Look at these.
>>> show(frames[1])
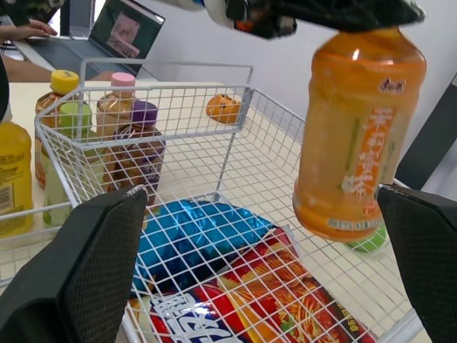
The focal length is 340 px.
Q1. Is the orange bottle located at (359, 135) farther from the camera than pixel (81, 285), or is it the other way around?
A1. The orange bottle located at (359, 135)

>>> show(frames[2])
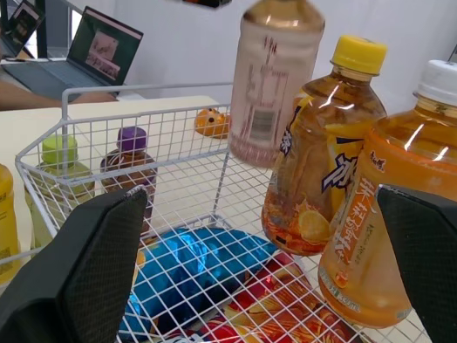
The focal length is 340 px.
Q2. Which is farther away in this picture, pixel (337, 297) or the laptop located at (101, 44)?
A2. The laptop located at (101, 44)

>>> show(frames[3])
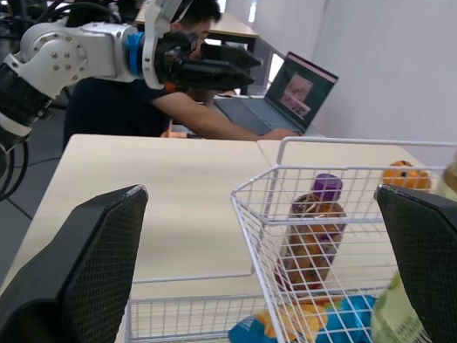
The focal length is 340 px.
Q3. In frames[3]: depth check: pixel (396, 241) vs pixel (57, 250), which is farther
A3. Pixel (396, 241)

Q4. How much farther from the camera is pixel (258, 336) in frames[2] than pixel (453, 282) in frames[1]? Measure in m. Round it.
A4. 0.20 m

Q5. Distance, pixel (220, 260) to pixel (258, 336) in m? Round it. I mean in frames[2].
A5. 0.08 m

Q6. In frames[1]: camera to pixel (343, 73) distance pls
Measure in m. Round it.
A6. 0.16 m

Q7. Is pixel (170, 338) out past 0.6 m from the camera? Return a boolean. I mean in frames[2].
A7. False

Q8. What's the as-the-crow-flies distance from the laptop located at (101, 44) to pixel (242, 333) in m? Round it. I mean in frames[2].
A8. 1.17 m

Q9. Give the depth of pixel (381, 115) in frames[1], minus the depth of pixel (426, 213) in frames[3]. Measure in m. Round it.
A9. 0.09 m

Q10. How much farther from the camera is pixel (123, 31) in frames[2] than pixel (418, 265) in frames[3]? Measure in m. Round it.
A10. 1.06 m

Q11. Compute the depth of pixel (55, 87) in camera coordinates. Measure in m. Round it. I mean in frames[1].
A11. 0.39 m

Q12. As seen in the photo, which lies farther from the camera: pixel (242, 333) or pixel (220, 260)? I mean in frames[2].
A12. Pixel (220, 260)

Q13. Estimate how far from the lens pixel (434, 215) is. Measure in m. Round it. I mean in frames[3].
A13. 0.07 m

